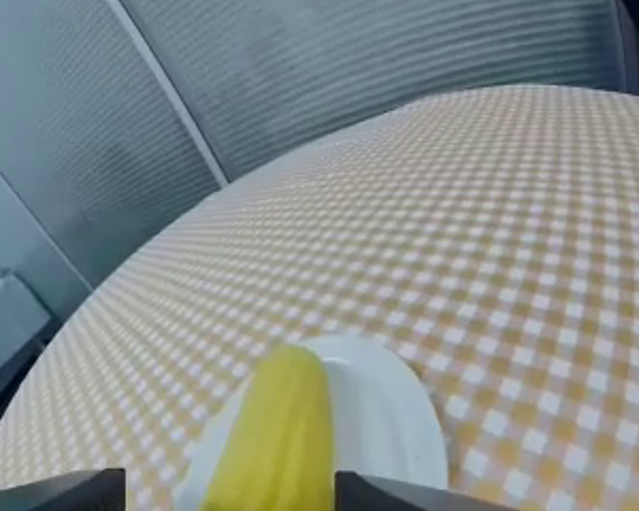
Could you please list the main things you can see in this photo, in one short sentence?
I can see a long, rounded yellow object, a white plate, a checked tablecloth, grey ribbed panels and dark gripper jaws.
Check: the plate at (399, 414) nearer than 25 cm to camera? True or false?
True
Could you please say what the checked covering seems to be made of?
Woven fabric
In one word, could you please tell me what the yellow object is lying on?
Plate
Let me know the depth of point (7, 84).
Approx. 81.7 cm
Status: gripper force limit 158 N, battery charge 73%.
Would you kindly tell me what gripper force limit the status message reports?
158 N
